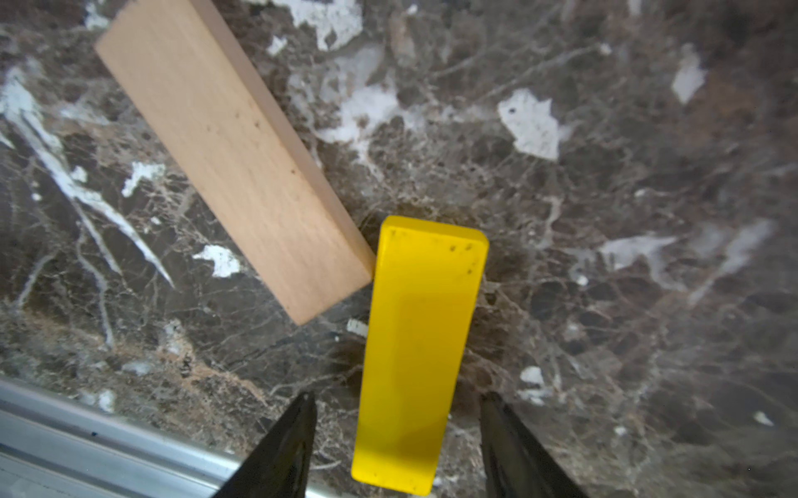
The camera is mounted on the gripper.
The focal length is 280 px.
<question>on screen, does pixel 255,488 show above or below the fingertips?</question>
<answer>below</answer>
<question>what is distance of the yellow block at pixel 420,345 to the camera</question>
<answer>85 millimetres</answer>
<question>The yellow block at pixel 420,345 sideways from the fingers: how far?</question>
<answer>right: 7 millimetres</answer>
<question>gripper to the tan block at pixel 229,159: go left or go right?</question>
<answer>left</answer>
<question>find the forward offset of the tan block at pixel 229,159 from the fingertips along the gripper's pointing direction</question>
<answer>17 millimetres</answer>
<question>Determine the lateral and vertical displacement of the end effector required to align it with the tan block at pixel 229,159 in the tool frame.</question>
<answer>left: 47 millimetres; up: 74 millimetres</answer>
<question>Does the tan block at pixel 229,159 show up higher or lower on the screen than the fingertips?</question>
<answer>higher</answer>
